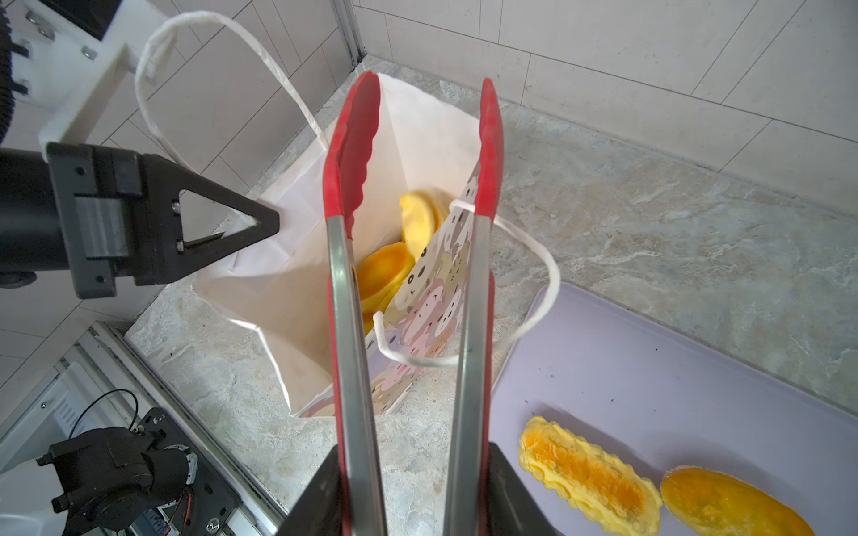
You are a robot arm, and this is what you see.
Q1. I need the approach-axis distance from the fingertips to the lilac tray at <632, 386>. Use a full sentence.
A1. In the gripper's forward direction, the gap from the tips to the lilac tray at <632, 386> measures 21.6cm.

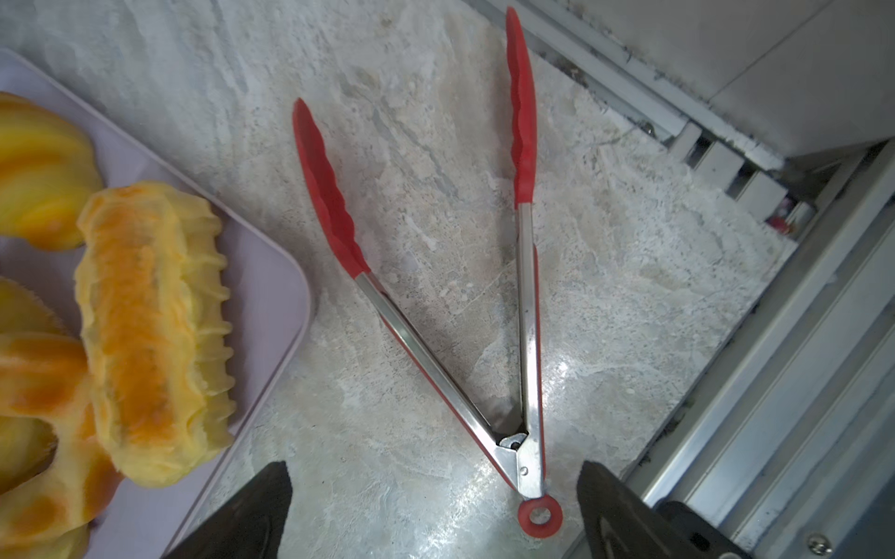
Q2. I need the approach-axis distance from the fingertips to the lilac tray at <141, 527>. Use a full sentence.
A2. In the gripper's forward direction, the gap from the tips to the lilac tray at <141, 527> measures 5.5cm.

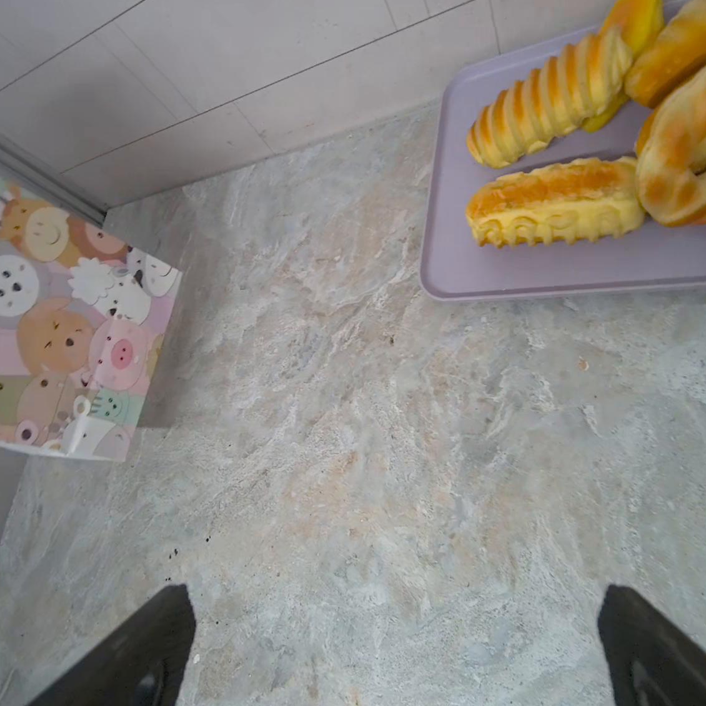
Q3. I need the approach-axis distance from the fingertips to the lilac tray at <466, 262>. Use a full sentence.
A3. In the gripper's forward direction, the gap from the tips to the lilac tray at <466, 262> measures 35.0cm.

